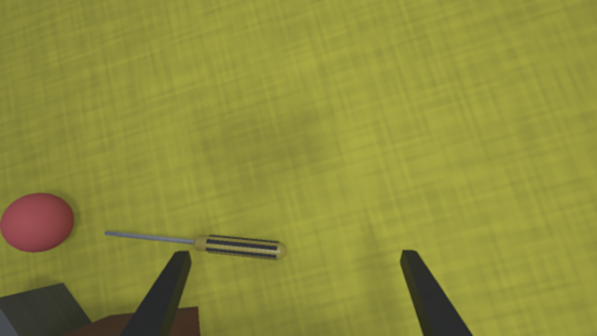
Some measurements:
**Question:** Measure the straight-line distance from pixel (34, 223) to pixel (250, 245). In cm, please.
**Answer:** ~13.5 centimetres

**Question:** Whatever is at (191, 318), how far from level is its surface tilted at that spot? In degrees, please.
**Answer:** ~90°

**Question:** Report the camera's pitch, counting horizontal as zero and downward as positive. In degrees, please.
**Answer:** ~79°

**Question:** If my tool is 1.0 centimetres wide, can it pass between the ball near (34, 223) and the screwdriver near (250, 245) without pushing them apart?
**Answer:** yes

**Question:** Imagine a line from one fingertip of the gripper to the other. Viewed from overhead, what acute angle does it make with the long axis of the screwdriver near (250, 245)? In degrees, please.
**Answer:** ~5°

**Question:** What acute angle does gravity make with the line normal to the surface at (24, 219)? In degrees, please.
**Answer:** ~23°

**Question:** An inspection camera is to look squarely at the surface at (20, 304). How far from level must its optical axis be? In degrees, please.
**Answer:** ~0°

